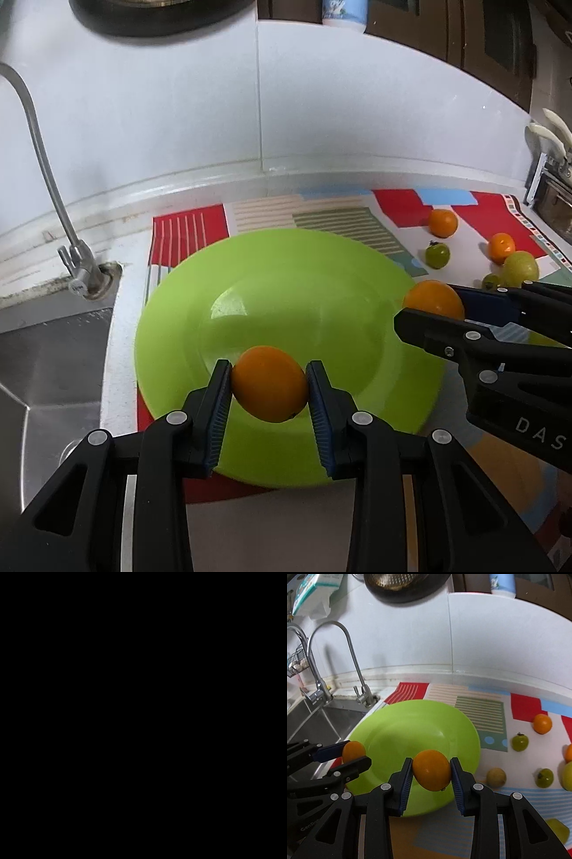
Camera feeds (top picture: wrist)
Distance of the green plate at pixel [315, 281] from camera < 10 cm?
no
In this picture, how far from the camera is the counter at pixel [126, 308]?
21.4 cm
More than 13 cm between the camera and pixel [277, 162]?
yes
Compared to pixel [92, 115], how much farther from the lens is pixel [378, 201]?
14.8 cm
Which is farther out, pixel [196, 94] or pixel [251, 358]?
pixel [196, 94]
